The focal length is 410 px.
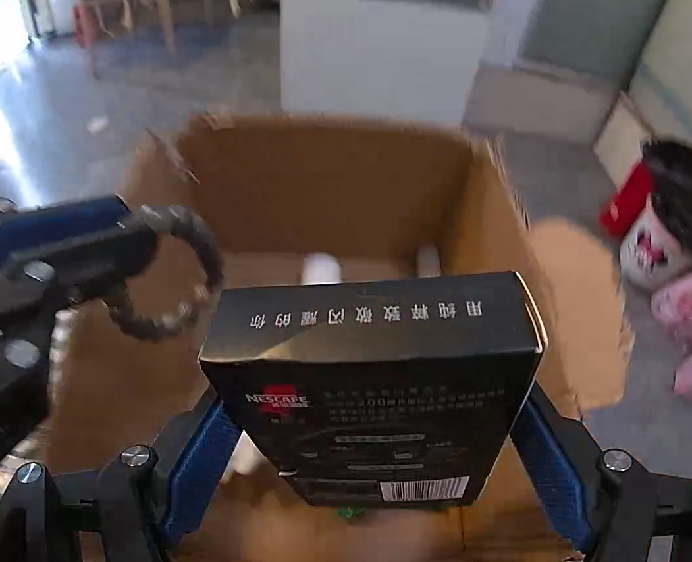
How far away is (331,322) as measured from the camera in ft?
0.296

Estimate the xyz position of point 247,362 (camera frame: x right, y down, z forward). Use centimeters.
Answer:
(-2.2, 1.8, 8.6)

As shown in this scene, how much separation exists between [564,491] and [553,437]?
15 mm

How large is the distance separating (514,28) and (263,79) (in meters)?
0.943

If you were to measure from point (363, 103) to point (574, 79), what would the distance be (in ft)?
2.482

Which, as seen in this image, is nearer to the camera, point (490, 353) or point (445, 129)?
point (490, 353)

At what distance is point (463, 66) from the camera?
3.600 ft

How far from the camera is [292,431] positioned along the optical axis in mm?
105

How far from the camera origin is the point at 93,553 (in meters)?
0.132

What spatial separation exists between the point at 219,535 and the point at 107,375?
142 millimetres

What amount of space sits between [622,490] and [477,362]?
43mm

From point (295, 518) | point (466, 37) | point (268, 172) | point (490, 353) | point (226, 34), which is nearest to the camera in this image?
point (490, 353)

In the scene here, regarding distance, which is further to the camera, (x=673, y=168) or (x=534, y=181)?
(x=534, y=181)

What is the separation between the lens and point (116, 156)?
1154mm

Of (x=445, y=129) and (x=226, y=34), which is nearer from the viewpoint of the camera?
(x=445, y=129)

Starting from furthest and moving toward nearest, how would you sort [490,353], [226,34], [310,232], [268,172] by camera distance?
[226,34], [310,232], [268,172], [490,353]

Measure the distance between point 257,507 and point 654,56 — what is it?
1.542 metres

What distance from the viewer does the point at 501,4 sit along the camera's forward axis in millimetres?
936

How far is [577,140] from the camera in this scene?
53.04 inches

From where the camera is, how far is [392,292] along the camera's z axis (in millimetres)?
94

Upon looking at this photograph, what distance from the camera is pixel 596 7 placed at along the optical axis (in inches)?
34.81

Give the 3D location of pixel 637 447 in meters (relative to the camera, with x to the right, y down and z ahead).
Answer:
(0.686, 0.411, 0.727)

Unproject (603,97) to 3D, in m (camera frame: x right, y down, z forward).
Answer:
(0.935, -0.673, 1.160)
